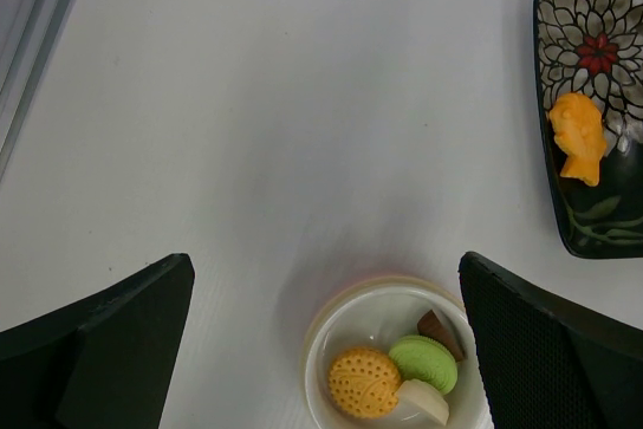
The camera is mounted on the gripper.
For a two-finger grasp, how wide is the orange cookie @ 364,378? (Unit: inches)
about 1.8 in

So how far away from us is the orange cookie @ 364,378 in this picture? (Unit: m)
about 0.287 m

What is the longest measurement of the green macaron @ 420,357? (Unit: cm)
about 4.2 cm

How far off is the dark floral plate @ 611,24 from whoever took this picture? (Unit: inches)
about 12.3 in

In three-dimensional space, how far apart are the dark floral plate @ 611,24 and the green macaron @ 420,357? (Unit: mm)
about 260 mm

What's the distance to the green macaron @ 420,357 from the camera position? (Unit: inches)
about 11.1 in

